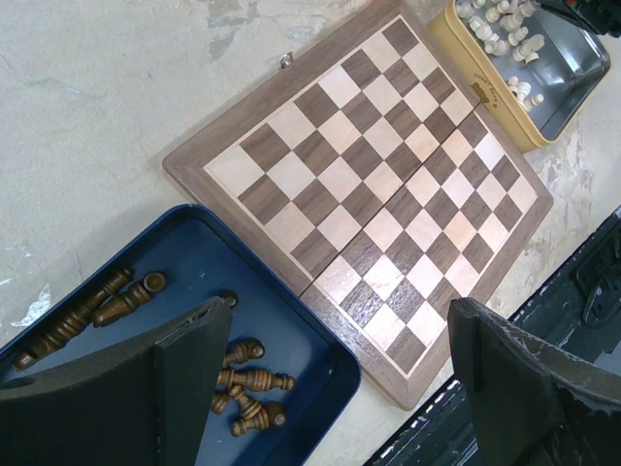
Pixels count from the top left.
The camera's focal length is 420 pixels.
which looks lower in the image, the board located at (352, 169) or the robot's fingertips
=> The robot's fingertips.
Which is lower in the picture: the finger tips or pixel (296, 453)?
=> Pixel (296, 453).
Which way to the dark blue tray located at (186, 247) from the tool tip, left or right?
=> Left.
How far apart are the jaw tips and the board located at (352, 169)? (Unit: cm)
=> Approx. 23.3cm.
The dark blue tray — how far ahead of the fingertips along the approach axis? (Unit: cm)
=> Approx. 12.7cm.
